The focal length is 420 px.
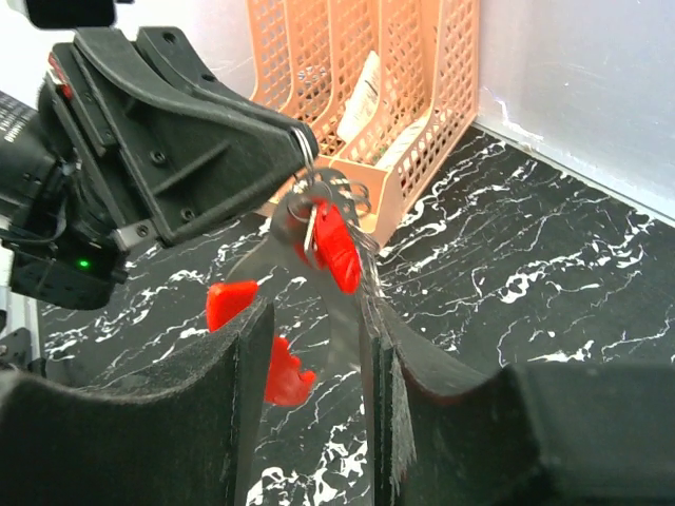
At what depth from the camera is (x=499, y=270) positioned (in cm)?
46.9

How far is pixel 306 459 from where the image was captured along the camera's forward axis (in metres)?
0.391

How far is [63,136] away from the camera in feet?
0.712

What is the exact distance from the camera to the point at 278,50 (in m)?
0.679

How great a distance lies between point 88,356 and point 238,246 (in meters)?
0.244

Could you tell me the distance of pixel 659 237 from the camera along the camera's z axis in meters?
0.446

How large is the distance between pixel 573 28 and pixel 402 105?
0.774ft

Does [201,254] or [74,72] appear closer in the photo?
[74,72]

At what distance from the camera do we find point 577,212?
49.4 centimetres

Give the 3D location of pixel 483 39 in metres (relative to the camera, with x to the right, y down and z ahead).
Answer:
(0.205, -0.306, 0.579)

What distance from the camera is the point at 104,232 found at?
0.256m

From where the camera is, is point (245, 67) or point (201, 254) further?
point (245, 67)

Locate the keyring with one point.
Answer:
(305,142)

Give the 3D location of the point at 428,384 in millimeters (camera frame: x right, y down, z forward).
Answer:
(15, 20, 67)

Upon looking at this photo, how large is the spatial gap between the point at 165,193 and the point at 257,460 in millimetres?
314

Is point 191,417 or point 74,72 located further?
point 74,72

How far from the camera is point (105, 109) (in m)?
0.176

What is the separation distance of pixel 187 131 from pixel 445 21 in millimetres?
434
